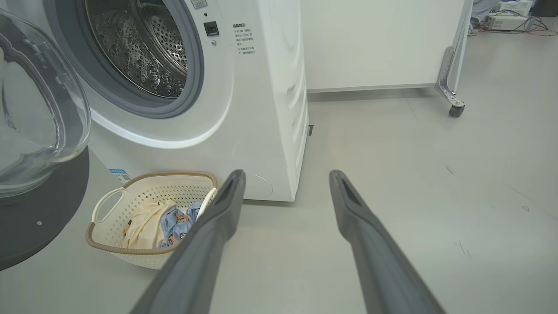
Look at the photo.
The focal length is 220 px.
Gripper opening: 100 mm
Which sits further from the lens, the castor wheel @ (456,108) or the basket @ (153,257)? -> The castor wheel is further.
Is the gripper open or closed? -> It's open.
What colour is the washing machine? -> The washing machine is white.
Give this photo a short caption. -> Laundry basket beside a front-loading washer
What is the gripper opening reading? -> The gripper opening reads 100 mm.
